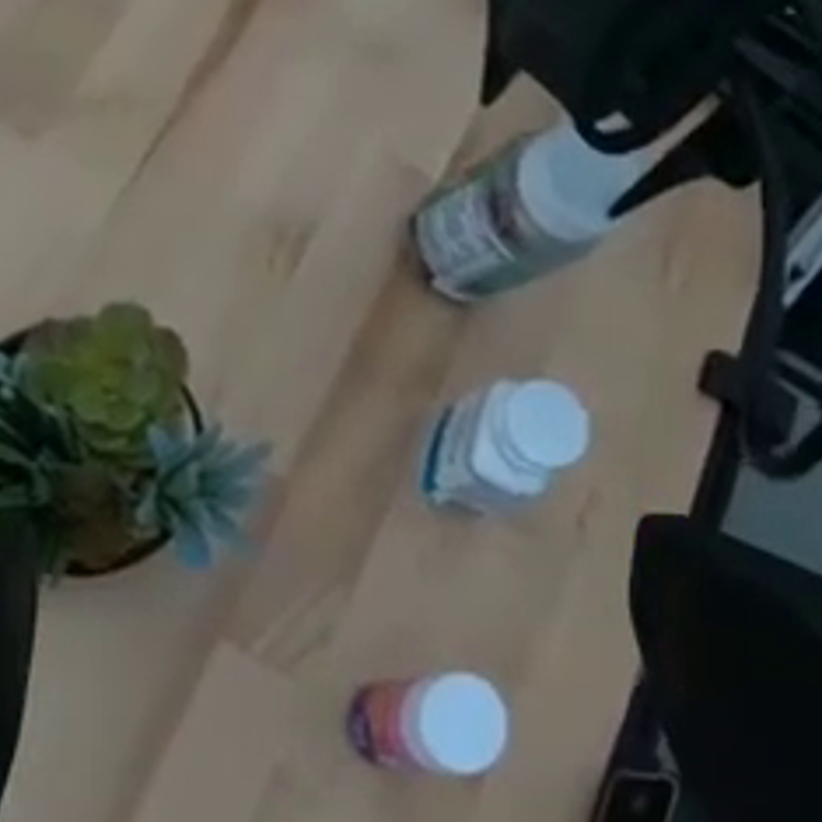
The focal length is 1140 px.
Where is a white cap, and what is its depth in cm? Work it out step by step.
Location: (459, 701)
Opposite edges: (459, 673), (459, 774)
Apparent span = 774 − 673 = 101 px
True span ≈ 3.8 cm
Distance from the camera = focal length × true span / apparent span = 1140 × 3.8 / 101 = 42.9 cm
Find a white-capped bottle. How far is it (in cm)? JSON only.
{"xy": [505, 438], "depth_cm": 48.5}
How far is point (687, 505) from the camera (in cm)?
59.9
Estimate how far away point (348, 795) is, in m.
0.50
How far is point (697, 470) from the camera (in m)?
0.61
